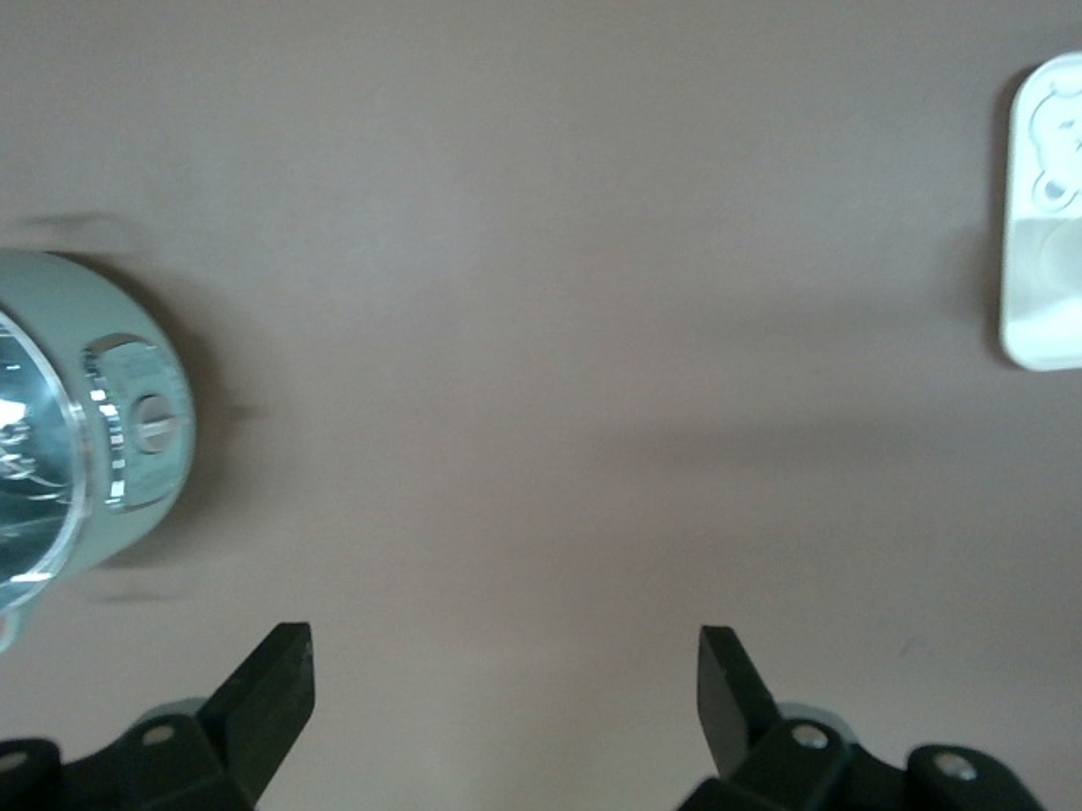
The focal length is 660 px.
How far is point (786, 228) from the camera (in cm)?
49.1
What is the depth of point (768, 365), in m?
0.513
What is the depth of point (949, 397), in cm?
51.4
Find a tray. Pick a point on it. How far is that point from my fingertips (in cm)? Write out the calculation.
Where the fingertips would meet: at (505, 660), depth: about 16.4 cm
Tray: at (1049, 220), depth: about 48.2 cm
Ahead = object depth - fingertip depth = 48.2 - 16.4 = 31.8 cm
Right of the fingertips: about 38.3 cm
Down from the fingertips: about -20.5 cm
Straight-line distance = sqrt(ahead^2 + right^2 + down^2) = sqrt(31.8^2 + 38.3^2 + (-20.5)^2) = 53.8 cm
